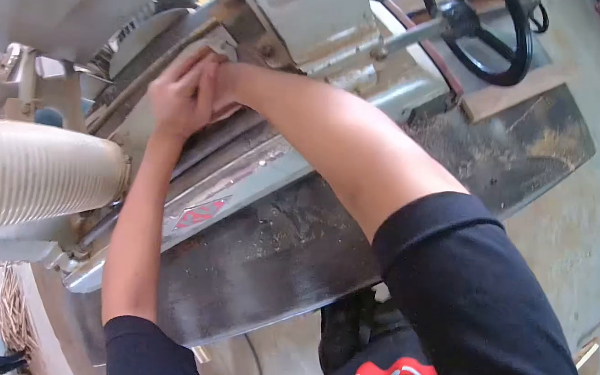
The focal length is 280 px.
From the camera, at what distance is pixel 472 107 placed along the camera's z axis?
0.457m

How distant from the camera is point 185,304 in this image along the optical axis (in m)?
0.588

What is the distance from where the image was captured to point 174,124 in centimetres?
33.0

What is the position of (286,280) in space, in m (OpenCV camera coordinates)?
(-0.025, 0.185, 0.543)

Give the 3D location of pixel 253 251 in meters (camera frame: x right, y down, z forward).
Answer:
(-0.095, 0.131, 0.562)

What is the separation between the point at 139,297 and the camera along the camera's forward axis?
0.815 feet

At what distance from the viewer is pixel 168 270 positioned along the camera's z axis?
0.610 meters

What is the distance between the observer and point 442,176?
0.160 meters

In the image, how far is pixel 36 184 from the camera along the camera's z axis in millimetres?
268

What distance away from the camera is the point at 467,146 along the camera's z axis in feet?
1.571

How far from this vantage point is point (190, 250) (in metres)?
0.597
